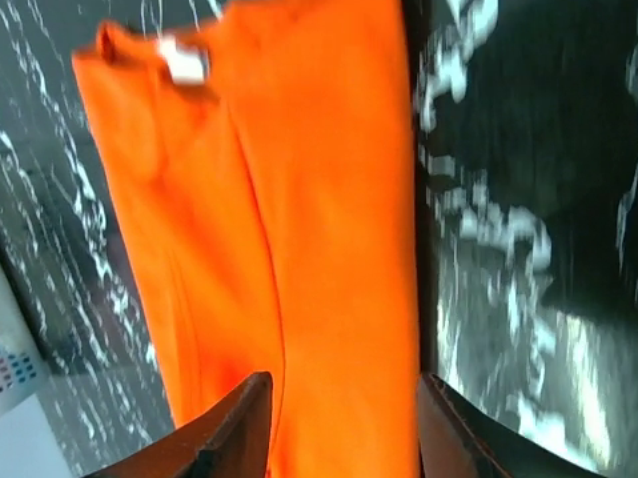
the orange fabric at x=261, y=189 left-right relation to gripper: left
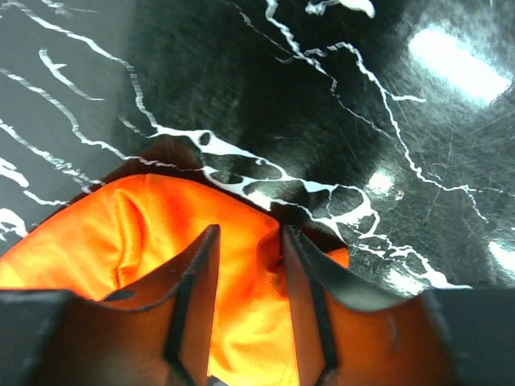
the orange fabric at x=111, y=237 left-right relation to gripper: left
